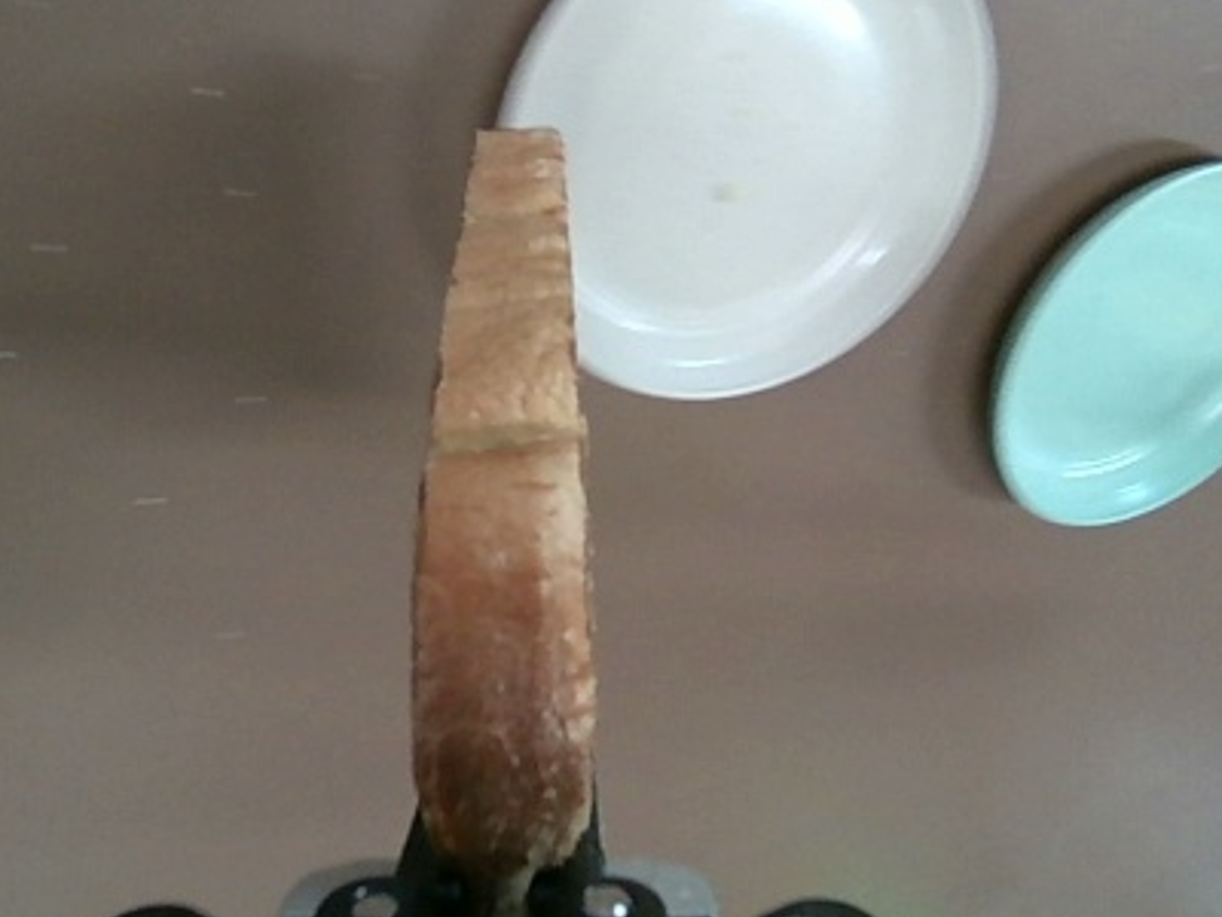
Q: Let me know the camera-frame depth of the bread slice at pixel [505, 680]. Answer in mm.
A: 119
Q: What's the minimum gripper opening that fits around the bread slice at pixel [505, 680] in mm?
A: 17
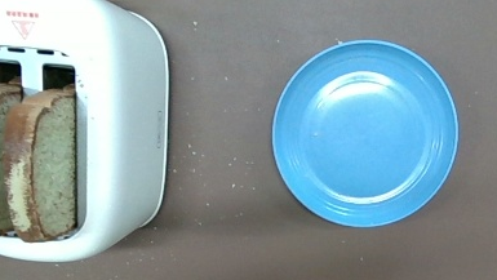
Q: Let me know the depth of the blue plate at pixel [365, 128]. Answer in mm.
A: 548
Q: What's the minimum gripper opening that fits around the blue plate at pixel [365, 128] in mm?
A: 197
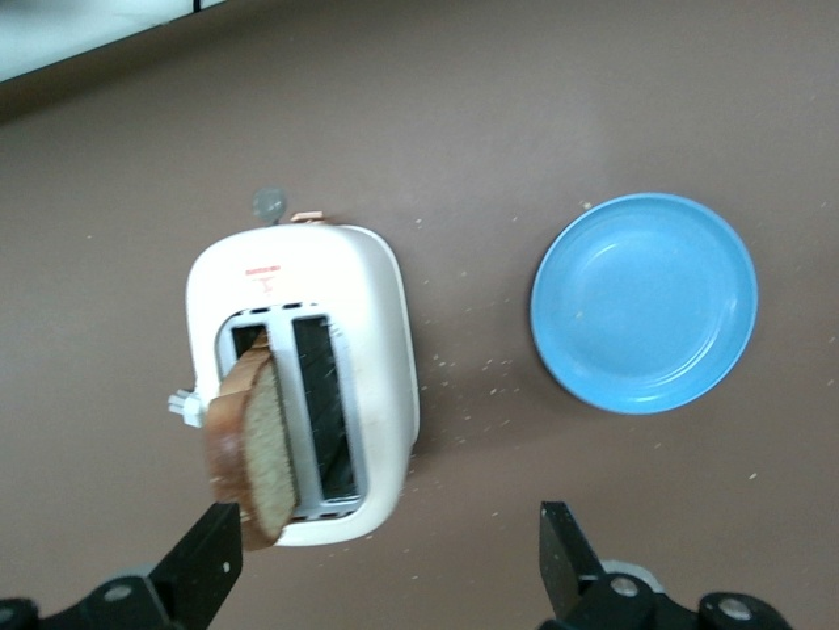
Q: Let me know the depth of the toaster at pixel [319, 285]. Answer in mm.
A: 324
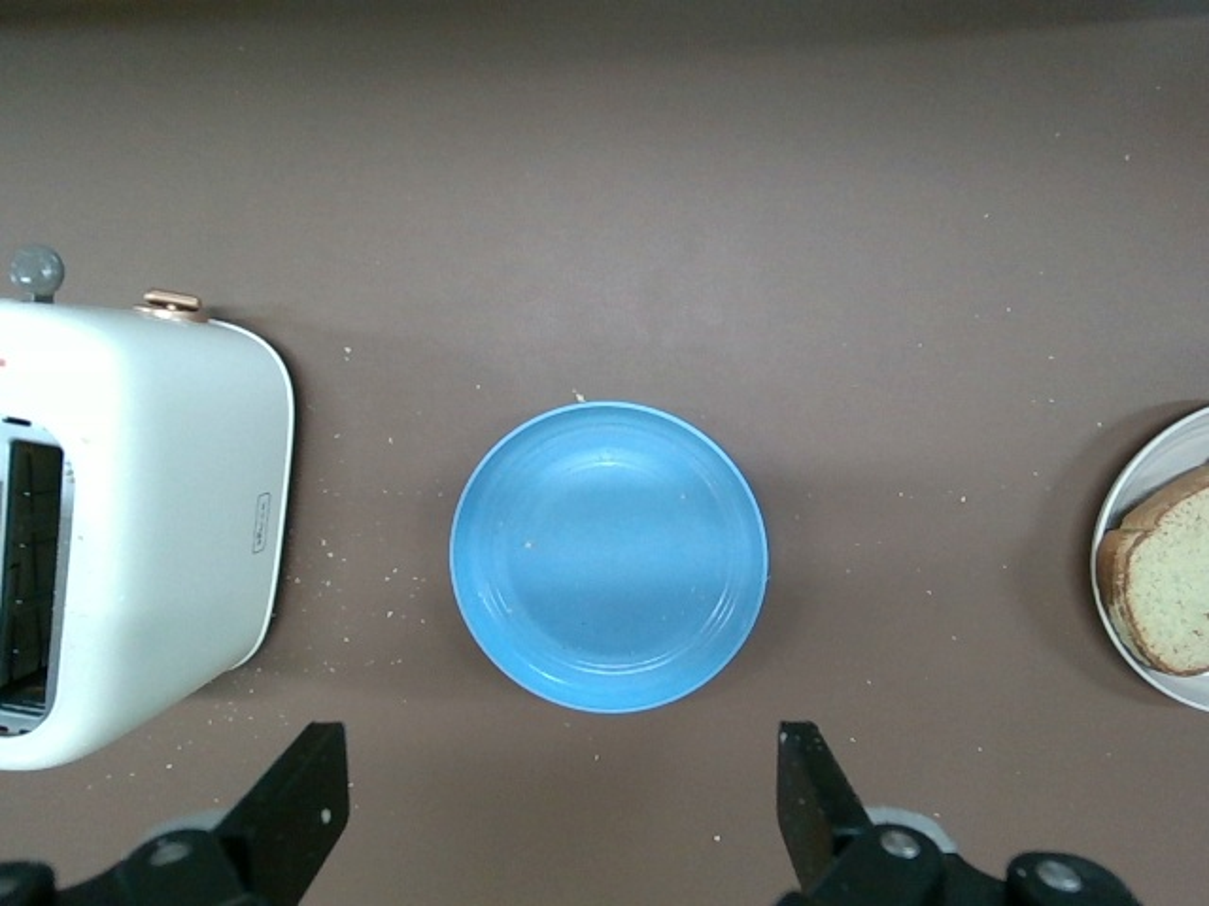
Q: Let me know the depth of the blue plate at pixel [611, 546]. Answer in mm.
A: 472
